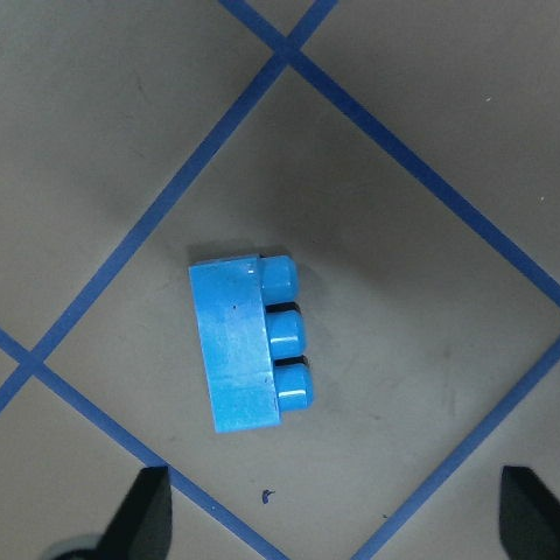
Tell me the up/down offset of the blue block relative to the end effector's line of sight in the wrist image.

Moving 0.012 m up aligns it.

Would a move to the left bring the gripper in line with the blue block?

Yes

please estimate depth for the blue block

I'd say 0.293 m.

